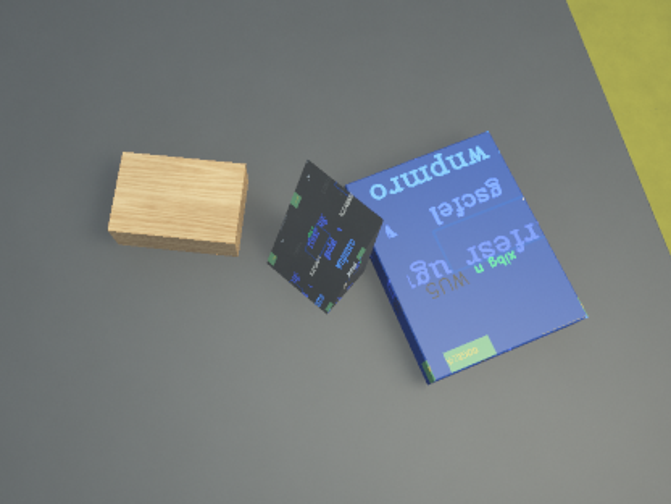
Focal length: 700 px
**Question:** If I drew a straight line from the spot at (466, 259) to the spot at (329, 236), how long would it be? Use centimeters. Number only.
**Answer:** 9.8

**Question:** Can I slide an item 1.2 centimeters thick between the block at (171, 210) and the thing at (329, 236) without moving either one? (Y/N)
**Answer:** Y

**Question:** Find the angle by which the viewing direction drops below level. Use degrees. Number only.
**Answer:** 73

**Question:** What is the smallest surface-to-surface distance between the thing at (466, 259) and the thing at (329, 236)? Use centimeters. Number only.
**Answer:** 0.7

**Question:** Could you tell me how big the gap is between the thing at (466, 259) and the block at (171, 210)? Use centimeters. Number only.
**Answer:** 6.6

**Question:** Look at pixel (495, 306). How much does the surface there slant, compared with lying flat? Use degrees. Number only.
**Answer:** 0

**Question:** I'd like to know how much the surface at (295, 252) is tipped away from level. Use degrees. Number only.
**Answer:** 70

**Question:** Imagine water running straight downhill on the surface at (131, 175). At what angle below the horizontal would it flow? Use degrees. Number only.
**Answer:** 0

